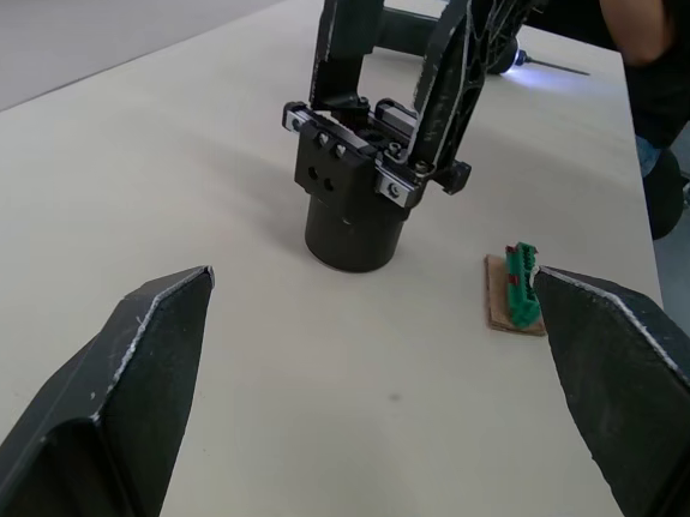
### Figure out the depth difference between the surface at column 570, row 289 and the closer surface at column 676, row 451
About 3 centimetres.

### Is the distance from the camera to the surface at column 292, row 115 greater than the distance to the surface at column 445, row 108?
yes

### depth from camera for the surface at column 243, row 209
Its depth is about 24 centimetres.

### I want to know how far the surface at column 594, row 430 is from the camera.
Estimated at 8 centimetres.

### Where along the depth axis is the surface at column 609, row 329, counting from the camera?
Somewhere near 8 centimetres.

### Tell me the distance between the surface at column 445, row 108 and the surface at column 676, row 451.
They're about 13 centimetres apart.

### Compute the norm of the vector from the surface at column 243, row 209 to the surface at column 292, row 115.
6 centimetres or so.

